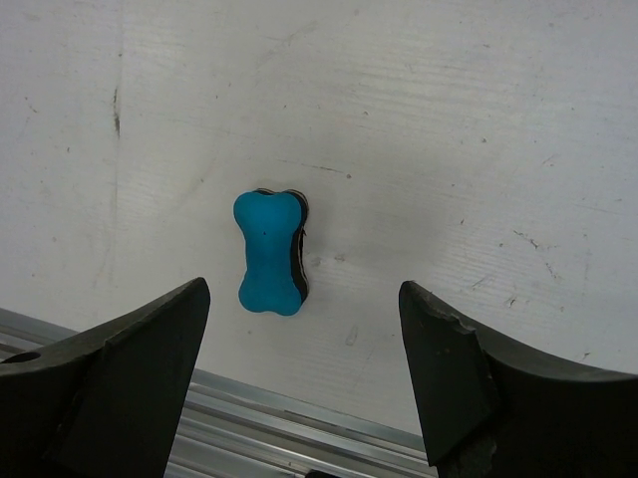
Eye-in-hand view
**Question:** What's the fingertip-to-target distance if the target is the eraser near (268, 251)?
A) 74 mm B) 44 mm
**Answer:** A) 74 mm

